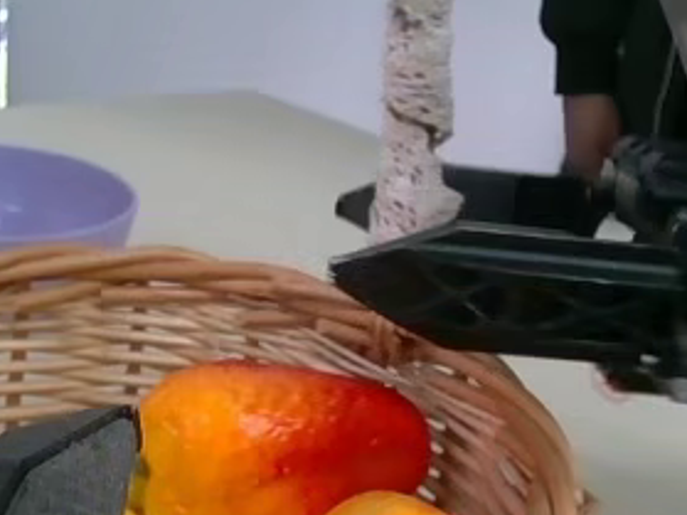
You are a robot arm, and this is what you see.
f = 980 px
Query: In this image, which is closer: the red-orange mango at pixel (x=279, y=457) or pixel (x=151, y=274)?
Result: the red-orange mango at pixel (x=279, y=457)
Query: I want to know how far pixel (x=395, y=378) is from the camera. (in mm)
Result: Roughly 255mm.
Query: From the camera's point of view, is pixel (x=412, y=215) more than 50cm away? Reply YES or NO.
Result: NO
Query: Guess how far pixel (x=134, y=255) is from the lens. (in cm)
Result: Its depth is about 27.3cm.
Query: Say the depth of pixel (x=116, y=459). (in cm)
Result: Approximately 9.6cm.
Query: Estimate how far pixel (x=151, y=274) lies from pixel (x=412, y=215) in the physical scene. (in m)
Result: Roughly 0.079m in a straight line.
